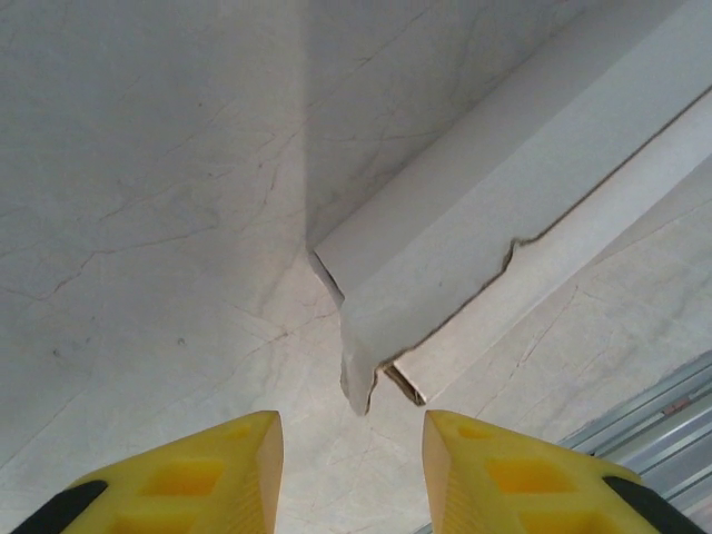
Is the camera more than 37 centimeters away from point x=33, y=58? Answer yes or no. No.
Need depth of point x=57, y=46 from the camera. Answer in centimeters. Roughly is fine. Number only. 20
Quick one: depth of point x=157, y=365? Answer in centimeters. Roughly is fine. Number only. 23
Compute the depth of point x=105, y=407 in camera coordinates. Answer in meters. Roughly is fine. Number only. 0.23
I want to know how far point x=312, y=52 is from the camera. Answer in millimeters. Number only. 215
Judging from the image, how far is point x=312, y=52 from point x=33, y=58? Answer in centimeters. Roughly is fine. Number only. 13
